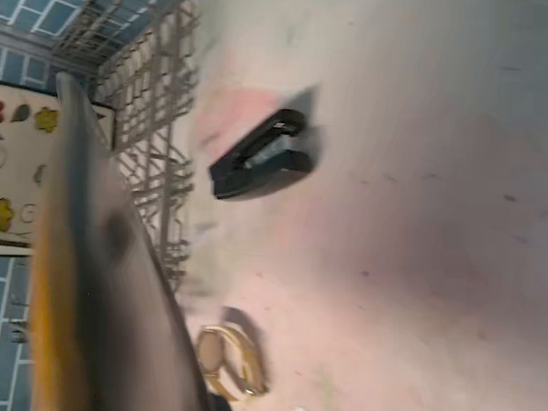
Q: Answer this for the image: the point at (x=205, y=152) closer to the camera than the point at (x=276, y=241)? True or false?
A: false
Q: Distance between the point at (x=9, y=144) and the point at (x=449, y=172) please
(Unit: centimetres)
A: 59.7
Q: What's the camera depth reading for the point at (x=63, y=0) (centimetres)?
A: 64.1
